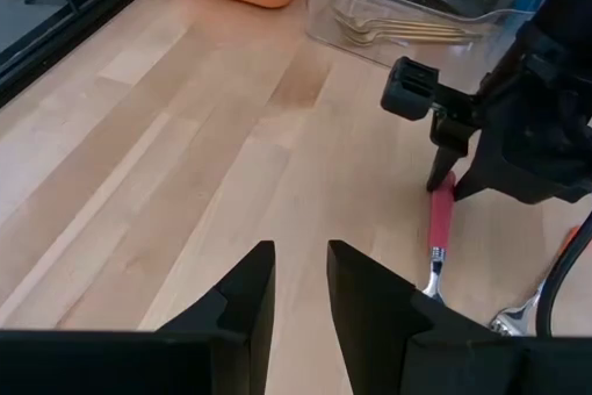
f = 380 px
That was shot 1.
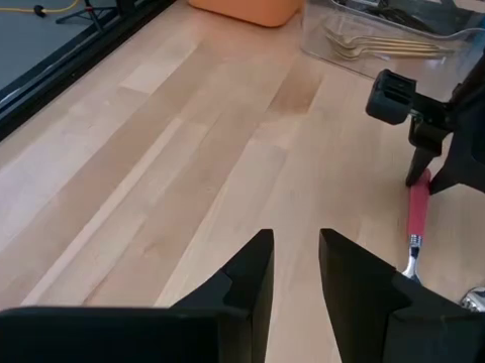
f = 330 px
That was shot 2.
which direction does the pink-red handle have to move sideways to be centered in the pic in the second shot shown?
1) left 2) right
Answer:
1)
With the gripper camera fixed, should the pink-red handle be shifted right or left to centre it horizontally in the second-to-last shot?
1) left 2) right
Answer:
1)
